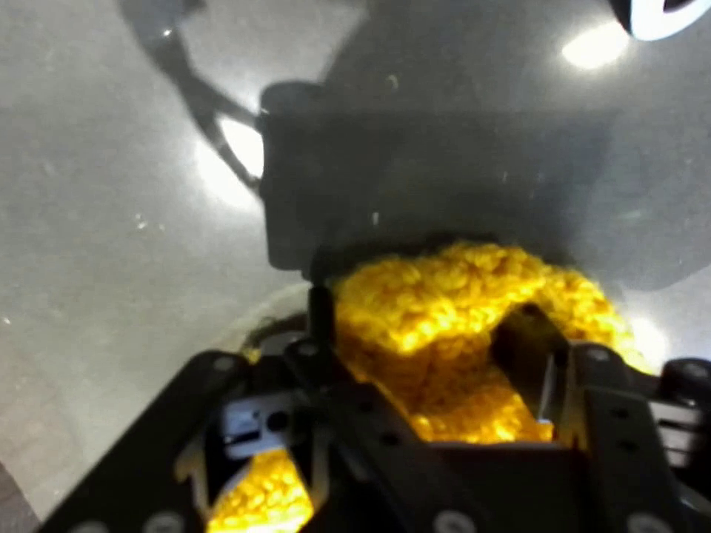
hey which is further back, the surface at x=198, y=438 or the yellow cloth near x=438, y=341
the yellow cloth near x=438, y=341
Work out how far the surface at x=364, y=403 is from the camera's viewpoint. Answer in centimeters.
9.8 centimeters
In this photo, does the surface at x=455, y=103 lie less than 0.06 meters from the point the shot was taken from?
no
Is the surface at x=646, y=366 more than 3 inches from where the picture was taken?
yes
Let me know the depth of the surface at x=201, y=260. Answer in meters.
0.169 meters
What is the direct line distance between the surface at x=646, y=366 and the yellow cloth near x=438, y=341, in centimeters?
6.2 centimeters
